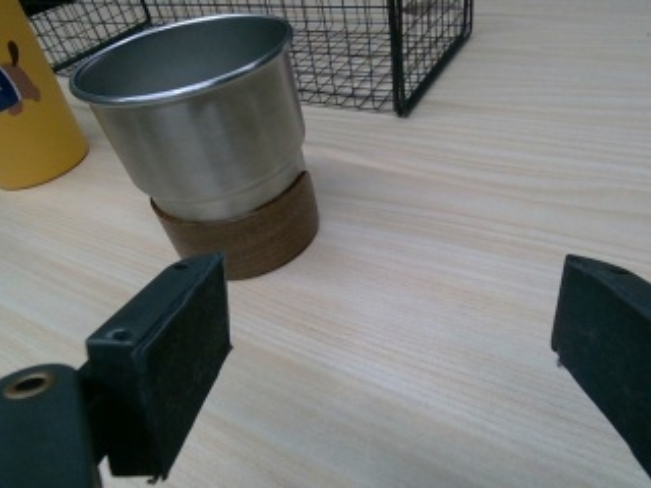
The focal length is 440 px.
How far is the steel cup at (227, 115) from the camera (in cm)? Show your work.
Real span ≈ 6.7 cm
Opposite edges: (104, 131), (299, 107)
Span in the image = √((299 - 104)² + (131 - 107)²) = 196 px
Depth = focal length × real span / span in the image = 440 × 6.7 / 196 = 15.0 cm
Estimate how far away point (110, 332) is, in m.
0.064
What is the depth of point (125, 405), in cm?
6.3
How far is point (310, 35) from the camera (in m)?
0.404
